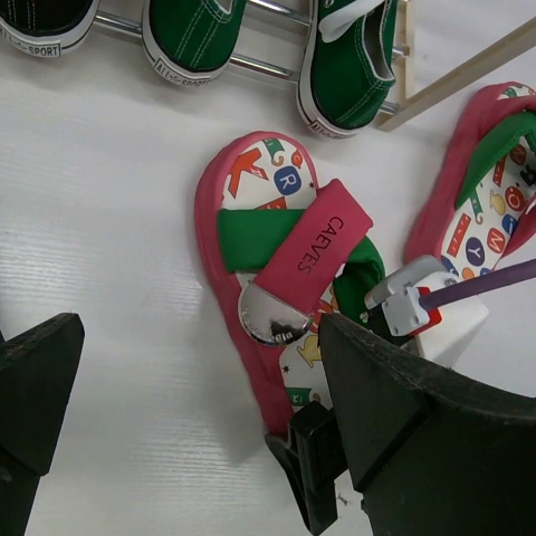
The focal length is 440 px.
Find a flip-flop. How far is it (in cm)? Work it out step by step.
Position in the image: (276, 259)
Endpoints: (219, 303), (371, 243)
Span in the image = √((371 − 219)² + (303 − 243)²) = 163 px
Real span ≈ 11.7 cm
Distance from the camera = focal length × real span / span in the image = 440 × 11.7 / 163 = 31.6 cm
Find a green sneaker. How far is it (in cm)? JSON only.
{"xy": [345, 73], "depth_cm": 30.7}
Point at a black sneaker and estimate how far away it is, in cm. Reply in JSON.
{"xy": [46, 28], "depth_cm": 25.9}
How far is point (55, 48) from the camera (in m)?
0.276
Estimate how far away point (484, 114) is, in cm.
42.6
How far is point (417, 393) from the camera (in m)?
0.080
